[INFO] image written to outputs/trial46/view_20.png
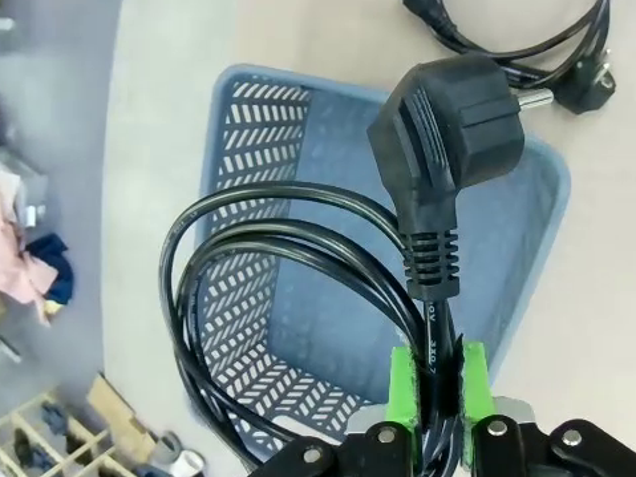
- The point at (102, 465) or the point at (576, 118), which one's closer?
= point at (576, 118)
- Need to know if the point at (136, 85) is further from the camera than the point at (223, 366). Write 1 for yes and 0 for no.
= 1
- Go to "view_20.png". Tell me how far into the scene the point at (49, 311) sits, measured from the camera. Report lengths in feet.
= 7.1
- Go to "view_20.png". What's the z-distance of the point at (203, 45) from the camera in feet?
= 4.7
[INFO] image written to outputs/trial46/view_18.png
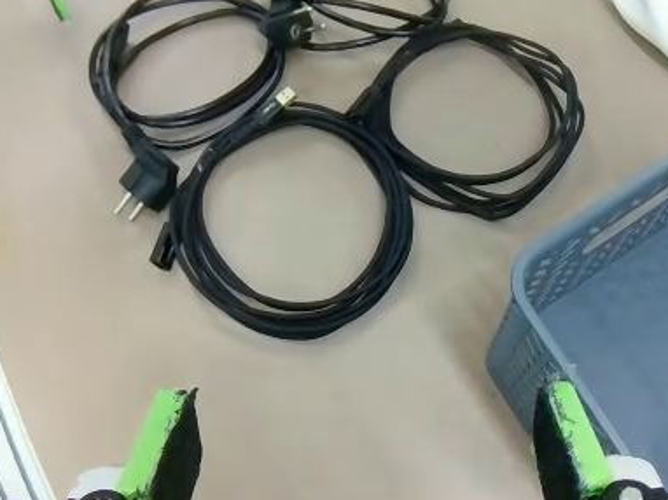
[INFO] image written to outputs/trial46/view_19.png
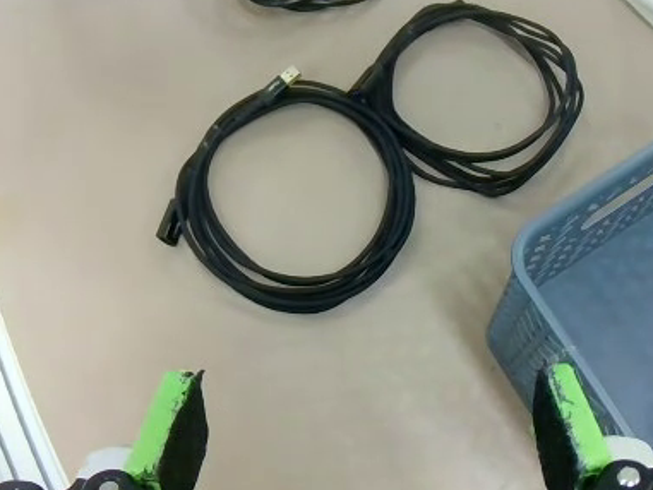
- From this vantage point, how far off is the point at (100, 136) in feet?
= 1.5
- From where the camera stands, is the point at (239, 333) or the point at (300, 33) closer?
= point at (239, 333)
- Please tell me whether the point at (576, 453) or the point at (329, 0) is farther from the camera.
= point at (329, 0)
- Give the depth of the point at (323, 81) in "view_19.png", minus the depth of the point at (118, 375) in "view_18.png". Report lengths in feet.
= 0.3
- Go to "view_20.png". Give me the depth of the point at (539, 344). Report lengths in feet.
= 1.2
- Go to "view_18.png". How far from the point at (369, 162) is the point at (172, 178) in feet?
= 0.5
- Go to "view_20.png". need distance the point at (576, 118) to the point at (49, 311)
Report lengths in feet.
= 8.0
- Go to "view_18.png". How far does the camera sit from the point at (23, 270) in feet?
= 1.4
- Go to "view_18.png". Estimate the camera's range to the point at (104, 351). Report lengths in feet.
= 1.3
